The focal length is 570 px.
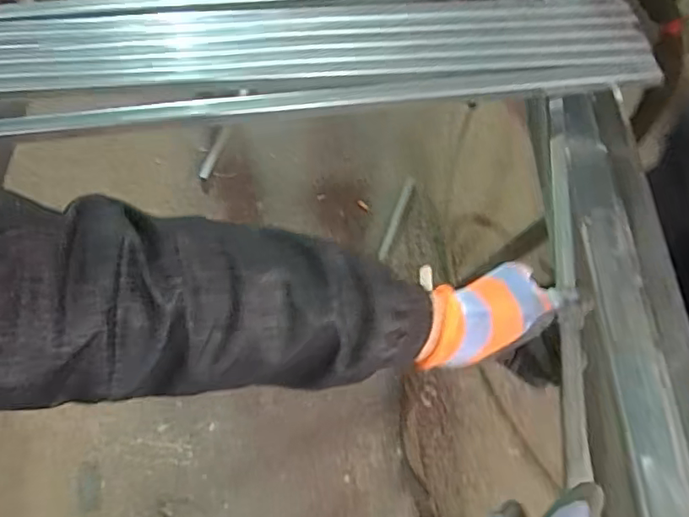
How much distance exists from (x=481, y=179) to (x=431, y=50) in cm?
86.5

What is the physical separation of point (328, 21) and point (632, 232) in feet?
1.293

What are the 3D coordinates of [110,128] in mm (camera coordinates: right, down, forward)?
(-238, -132, 556)

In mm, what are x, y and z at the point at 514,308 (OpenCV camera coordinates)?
(133, 38, 465)

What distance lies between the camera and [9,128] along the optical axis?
1.778ft

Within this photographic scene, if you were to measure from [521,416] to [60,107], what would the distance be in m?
1.112

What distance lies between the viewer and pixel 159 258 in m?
0.354

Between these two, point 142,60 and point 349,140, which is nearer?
point 142,60

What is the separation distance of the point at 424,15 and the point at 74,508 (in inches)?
45.07

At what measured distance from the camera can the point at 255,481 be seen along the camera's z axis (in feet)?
4.000

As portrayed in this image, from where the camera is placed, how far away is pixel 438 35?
2.073 feet

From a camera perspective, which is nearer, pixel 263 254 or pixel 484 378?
pixel 263 254

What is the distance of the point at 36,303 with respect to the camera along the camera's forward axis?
0.289 m

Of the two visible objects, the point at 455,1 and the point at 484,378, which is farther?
the point at 484,378

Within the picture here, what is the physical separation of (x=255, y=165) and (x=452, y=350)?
112.1 cm

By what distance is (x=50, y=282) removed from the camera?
292 millimetres

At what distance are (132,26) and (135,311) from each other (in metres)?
0.405

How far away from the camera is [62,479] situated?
119.0 centimetres

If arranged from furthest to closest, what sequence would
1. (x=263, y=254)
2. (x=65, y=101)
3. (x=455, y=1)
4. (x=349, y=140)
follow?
(x=349, y=140) → (x=455, y=1) → (x=65, y=101) → (x=263, y=254)

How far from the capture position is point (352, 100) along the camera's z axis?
0.597 m

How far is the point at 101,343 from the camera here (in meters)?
0.330

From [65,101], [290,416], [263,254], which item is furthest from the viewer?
[290,416]

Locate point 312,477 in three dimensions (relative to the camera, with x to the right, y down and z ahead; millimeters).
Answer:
(-71, 453, 1234)
